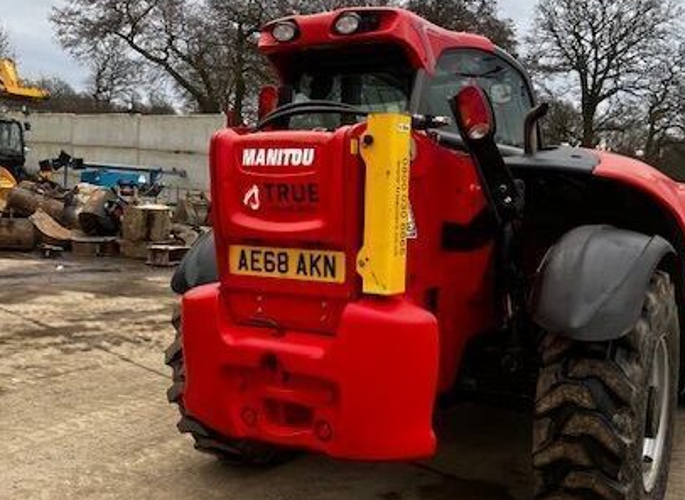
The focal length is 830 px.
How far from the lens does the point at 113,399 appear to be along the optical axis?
5.50 metres

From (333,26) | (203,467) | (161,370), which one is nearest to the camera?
(333,26)

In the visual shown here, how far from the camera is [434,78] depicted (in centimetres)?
369

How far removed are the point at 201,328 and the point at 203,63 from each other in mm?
33228

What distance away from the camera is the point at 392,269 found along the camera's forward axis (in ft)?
9.54

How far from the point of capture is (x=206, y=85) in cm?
3538

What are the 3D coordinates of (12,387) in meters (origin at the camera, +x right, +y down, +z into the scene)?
(-2.24, 0.94, 5.73)

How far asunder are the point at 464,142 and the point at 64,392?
361 cm

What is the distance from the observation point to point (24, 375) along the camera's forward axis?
6057mm

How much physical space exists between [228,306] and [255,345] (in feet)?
0.86

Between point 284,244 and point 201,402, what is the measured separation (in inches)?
28.5

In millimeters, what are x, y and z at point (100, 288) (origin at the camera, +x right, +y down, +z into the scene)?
(-3044, 483, 10614)

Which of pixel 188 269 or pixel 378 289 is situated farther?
pixel 188 269

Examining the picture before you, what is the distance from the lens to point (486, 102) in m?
3.21

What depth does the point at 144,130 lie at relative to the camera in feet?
94.4

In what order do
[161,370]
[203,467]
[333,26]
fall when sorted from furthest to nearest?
[161,370] → [203,467] → [333,26]

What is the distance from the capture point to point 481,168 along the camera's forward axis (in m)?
3.34

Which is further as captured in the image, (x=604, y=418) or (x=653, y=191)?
(x=653, y=191)

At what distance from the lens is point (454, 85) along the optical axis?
12.5 ft

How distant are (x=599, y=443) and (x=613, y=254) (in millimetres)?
760

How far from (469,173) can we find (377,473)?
1.63 metres

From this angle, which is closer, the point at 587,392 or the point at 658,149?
the point at 587,392

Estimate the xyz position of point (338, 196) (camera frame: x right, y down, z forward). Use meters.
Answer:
(-0.01, -0.19, 2.94)
